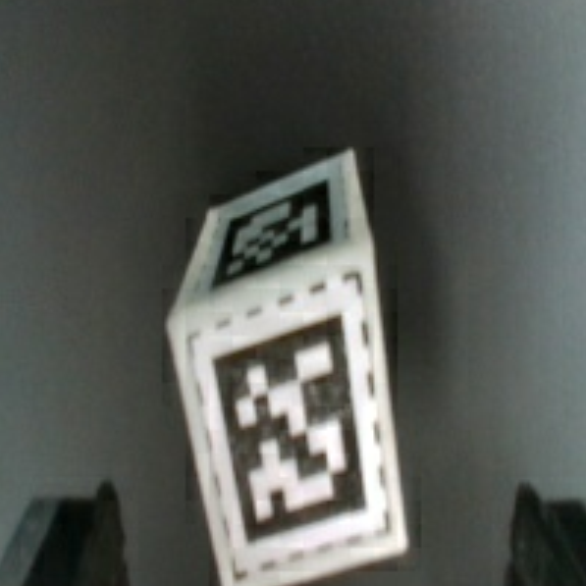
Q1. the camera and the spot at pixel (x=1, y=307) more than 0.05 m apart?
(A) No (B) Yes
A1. B

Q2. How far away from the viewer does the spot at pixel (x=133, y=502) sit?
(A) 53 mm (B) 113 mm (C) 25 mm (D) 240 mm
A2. B

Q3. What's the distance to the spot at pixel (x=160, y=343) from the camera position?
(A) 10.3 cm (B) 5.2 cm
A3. A

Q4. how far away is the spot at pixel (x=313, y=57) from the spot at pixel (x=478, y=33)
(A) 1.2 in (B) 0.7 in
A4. A

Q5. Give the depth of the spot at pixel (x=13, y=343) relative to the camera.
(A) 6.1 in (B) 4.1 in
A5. B

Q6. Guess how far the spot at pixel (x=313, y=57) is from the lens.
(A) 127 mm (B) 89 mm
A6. B

